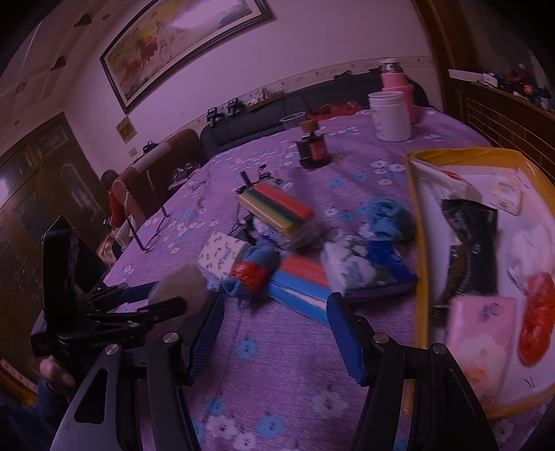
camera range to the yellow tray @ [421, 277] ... 13.1 cm
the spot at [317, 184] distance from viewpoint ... 34.8 cm
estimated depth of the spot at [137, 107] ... 167.6 cm
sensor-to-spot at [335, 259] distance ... 15.9 cm
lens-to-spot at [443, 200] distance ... 15.2 cm
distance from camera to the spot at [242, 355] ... 17.7 cm
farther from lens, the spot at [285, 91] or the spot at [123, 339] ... the spot at [285, 91]
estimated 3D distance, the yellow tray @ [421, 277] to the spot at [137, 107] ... 270.6 cm
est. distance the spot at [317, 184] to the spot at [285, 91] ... 157.1 cm
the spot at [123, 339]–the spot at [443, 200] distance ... 30.1 cm
